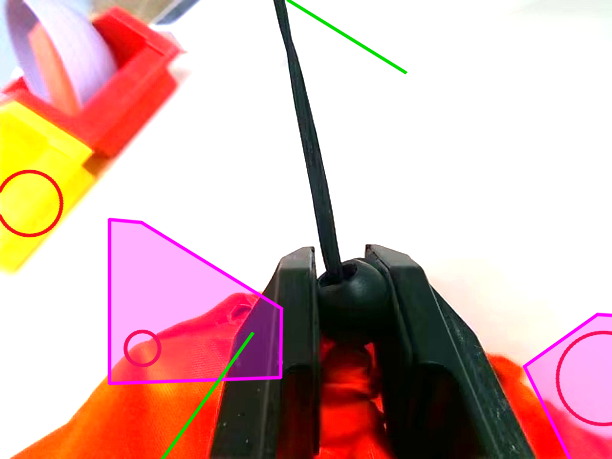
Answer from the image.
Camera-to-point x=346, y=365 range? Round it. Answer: The depth is 8 cm.
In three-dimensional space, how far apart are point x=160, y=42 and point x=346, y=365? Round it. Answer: Approximately 34 cm.
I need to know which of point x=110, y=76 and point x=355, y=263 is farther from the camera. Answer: Point x=110, y=76 lies farther out.
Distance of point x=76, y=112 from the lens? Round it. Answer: Estimated at 32 cm.
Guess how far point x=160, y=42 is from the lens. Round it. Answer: About 33 cm.
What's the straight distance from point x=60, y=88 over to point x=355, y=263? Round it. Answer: Approximately 35 cm.
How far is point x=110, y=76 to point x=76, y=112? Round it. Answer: They're about 4 cm apart.
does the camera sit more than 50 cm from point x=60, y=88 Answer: no
